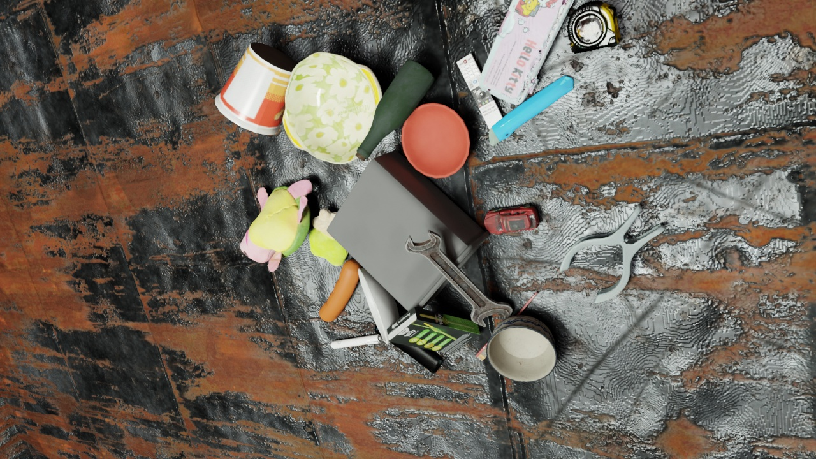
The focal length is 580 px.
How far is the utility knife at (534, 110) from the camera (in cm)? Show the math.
Edges: (488, 139), (572, 77)
Actual size across the line of sight ~ 15.6 cm
Size in pixels = sqrt((572 - 488)**2 + (139 - 77)**2) = 104 px
Distance = focal length * actual size / size in pixels = 580 * 15.6 / 104 = 87.0 cm
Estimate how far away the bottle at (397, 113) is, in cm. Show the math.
Edges: (423, 65), (360, 159)
Actual size across the line of sight ~ 18.0 cm
Size in pixels = sqrt((423 - 360)**2 + (159 - 65)**2) = 113 px
Distance = focal length * actual size / size in pixels = 580 * 18.0 / 113 = 92.4 cm
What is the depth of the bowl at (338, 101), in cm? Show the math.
Edges: (345, 57), (312, 155)
Actual size across the line of sight ~ 18.1 cm
Size in pixels = sqrt((345 - 312)**2 + (155 - 57)**2) = 103 px
Distance = focal length * actual size / size in pixels = 580 * 18.1 / 103 = 101.9 cm
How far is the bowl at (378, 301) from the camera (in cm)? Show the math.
Edges: (360, 268), (387, 343)
Actual size across the line of sight ~ 14.8 cm
Size in pixels = sqrt((387 - 360)**2 + (343 - 268)**2) = 80 px
Distance = focal length * actual size / size in pixels = 580 * 14.8 / 80 = 107.3 cm
